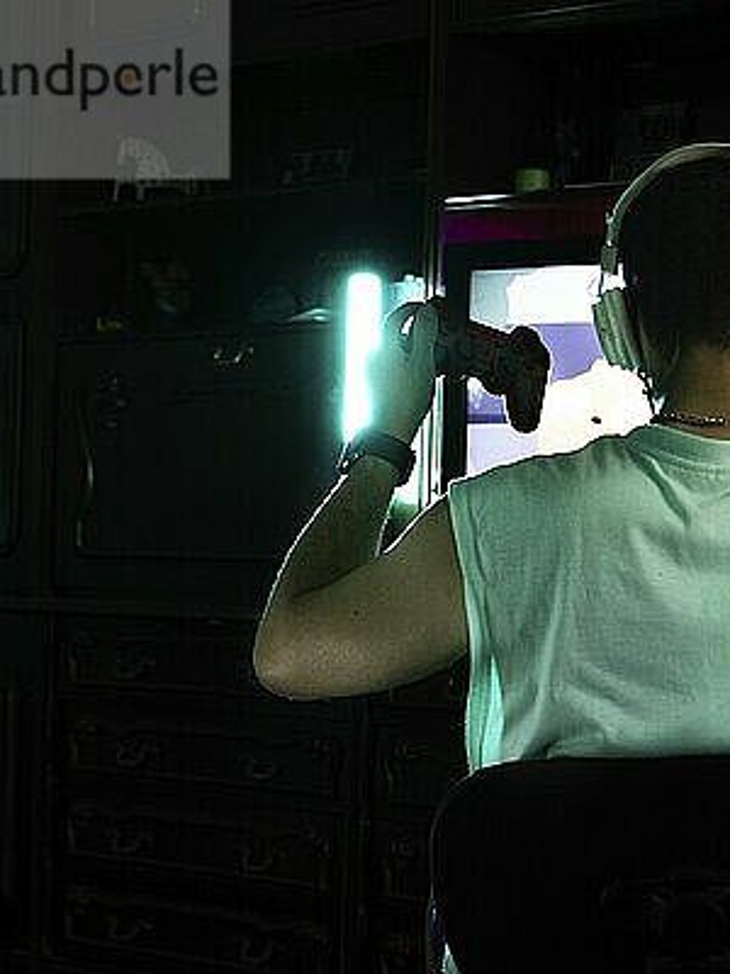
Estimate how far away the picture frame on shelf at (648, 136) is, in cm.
333.8
